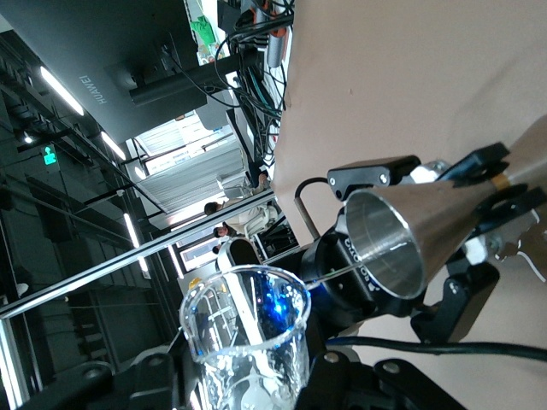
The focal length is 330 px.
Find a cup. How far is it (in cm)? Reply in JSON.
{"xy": [244, 316], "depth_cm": 16.2}
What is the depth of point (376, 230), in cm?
15.7
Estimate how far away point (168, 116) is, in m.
1.03
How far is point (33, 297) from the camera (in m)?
1.35
